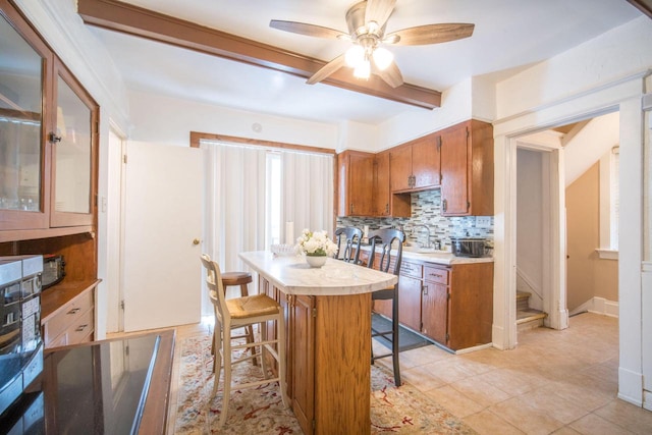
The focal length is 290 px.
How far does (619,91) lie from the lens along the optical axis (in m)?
2.11

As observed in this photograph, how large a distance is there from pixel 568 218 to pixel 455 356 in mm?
3092

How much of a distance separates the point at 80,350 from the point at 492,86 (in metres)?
3.75

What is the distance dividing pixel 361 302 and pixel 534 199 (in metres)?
3.32

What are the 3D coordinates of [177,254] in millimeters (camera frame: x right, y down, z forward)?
(-1729, 428, 3357)

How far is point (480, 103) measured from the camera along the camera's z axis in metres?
2.92

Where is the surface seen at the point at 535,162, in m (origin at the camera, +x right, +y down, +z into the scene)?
(2.67, -0.70, 3.67)

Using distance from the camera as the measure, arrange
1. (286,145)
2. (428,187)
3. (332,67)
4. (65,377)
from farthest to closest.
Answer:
1. (286,145)
2. (428,187)
3. (332,67)
4. (65,377)

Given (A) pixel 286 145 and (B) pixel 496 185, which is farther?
(A) pixel 286 145

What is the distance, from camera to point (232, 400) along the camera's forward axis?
6.59ft

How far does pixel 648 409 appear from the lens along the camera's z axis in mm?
1926

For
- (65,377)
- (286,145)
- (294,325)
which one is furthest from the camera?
(286,145)

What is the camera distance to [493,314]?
2.92 meters

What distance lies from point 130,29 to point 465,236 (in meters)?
3.58

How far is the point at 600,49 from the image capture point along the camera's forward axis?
2219 mm

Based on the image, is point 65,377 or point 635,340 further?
point 635,340

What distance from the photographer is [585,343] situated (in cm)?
295

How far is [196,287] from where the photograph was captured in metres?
3.42

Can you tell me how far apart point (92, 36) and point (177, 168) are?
1.44 metres

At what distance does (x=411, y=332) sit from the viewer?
10.7 ft

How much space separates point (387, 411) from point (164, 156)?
3319 millimetres

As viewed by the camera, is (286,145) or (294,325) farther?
(286,145)

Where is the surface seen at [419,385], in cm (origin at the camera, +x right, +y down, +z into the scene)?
(72, 129, 221)
